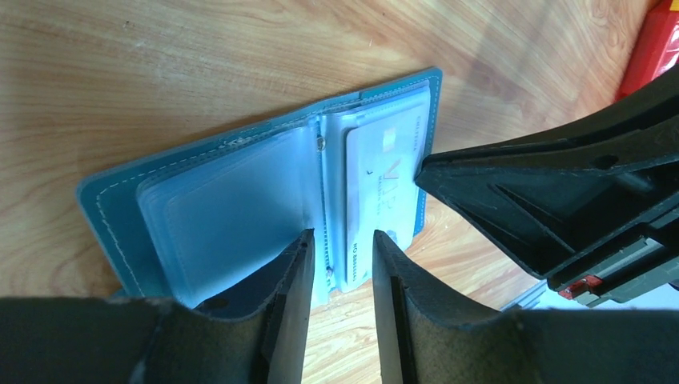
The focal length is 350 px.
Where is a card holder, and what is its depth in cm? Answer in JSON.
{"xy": [196, 211], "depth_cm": 10.7}
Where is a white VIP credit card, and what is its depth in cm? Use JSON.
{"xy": [385, 143], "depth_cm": 15.6}
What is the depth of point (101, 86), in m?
0.086
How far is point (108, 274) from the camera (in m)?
0.106
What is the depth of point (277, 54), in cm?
11.4
